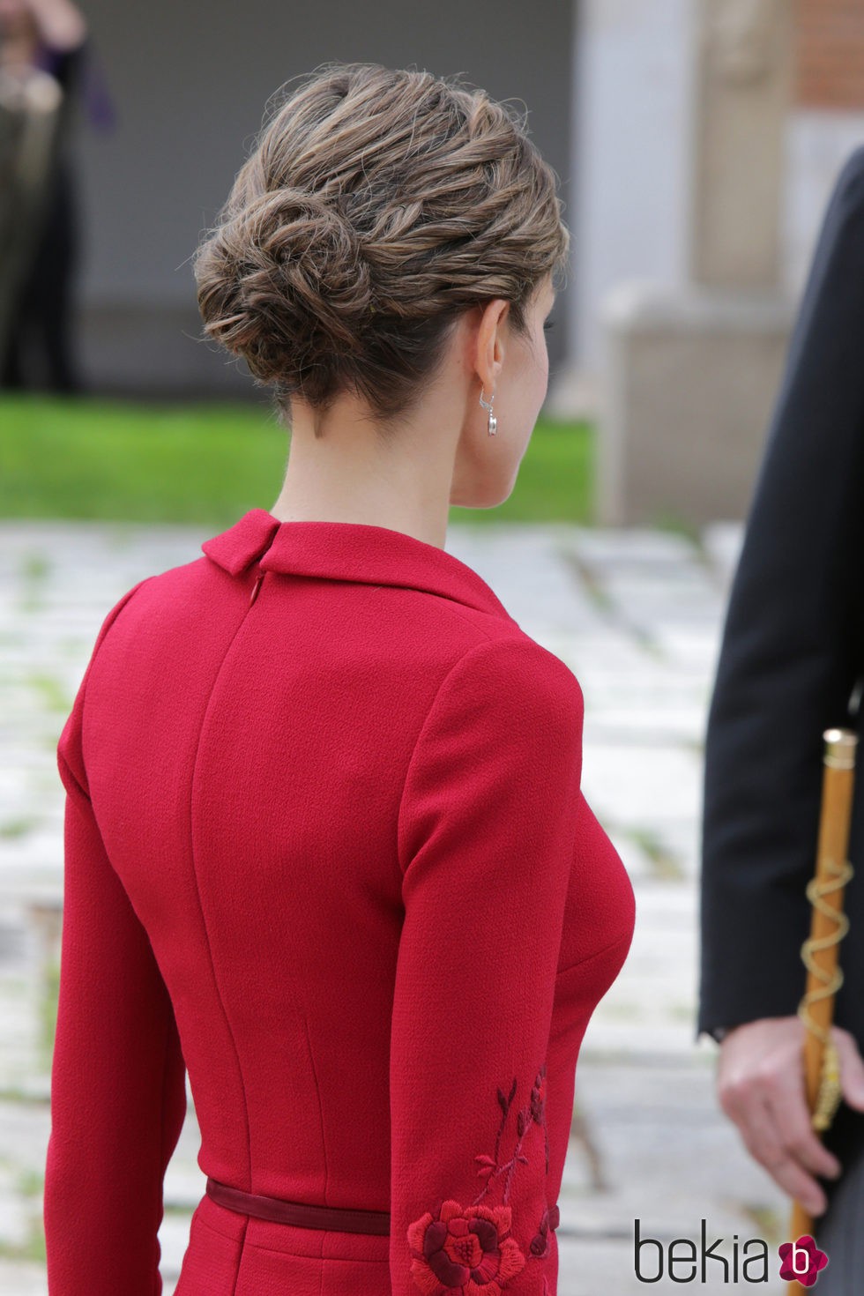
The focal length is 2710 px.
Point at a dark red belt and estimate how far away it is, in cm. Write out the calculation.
Location: (309, 1212)
Edge pixels: (209, 1196), (556, 1227)
Size in the image = sqrt((556 - 209)^2 + (1227 - 1196)^2) = 348 px
Physical size: about 20.1 cm
Distance = focal length * physical size / size in the image = 2710 * 20.1 / 348 = 156.5 cm
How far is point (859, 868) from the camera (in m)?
1.942
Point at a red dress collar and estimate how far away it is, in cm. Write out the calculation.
Location: (348, 557)
Edge pixels: (206, 542), (512, 617)
Size in the image = sqrt((512 - 206)^2 + (617 - 542)^2) = 315 px
Physical size: about 17.9 cm
Distance = focal length * physical size / size in the image = 2710 * 17.9 / 315 = 154.0 cm
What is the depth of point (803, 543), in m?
1.978
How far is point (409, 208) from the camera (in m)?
1.491
